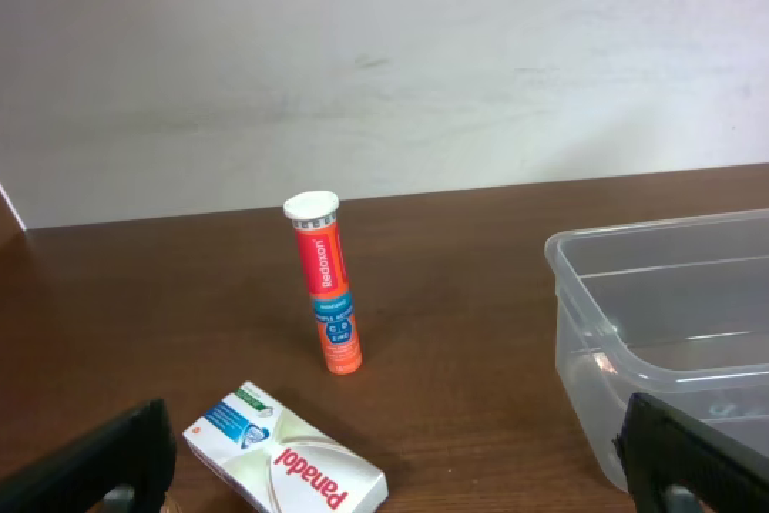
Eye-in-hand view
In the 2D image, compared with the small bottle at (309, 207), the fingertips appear lower.
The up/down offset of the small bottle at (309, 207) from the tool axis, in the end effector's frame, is 23 mm down.
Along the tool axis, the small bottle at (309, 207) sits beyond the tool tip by 193 mm.
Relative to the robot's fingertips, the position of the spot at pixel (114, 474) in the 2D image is lower.
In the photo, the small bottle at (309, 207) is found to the left of the gripper.
